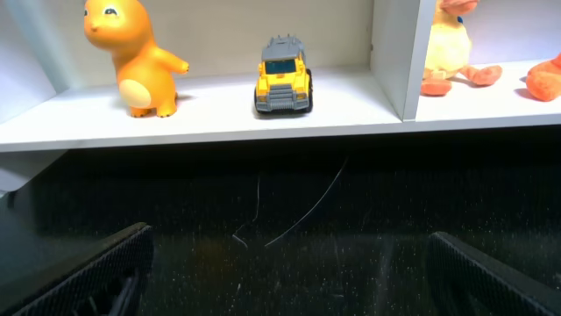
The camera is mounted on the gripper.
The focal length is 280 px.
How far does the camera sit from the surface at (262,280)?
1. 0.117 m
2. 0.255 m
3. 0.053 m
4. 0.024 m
2
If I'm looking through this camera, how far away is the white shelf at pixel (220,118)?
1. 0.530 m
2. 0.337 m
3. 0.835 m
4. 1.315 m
2
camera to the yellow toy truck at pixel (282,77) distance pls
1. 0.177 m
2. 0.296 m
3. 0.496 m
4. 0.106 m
2
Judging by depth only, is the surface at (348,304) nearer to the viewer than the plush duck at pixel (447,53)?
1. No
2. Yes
2
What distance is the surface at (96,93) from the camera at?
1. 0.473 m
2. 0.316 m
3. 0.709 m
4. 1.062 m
1
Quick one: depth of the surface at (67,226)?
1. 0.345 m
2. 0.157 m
1
